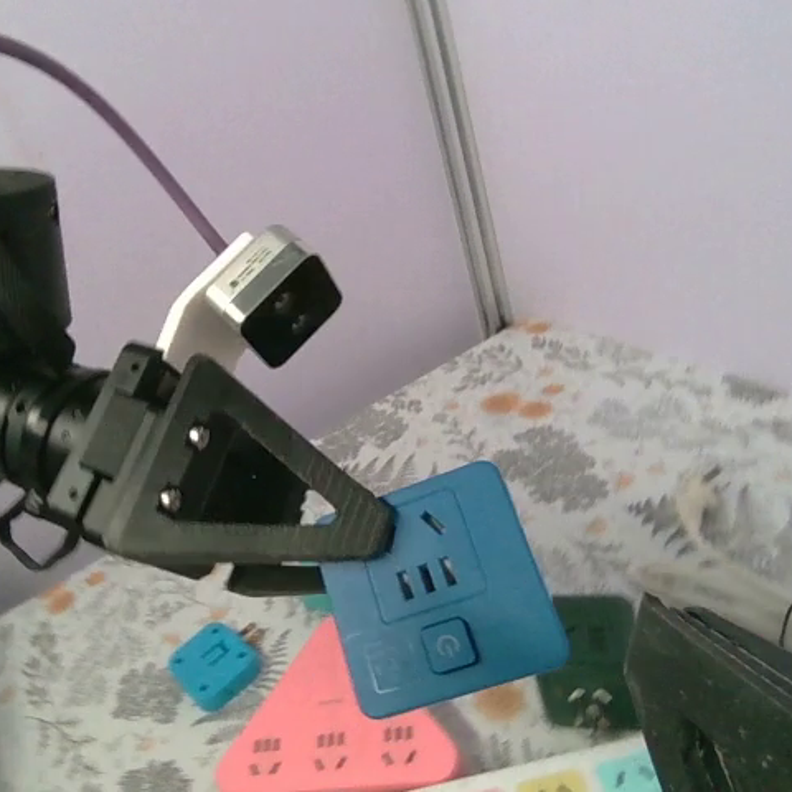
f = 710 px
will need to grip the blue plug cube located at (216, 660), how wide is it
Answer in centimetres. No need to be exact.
I'd estimate 6 cm.
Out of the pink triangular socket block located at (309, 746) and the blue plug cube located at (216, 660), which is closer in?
The pink triangular socket block sits closer.
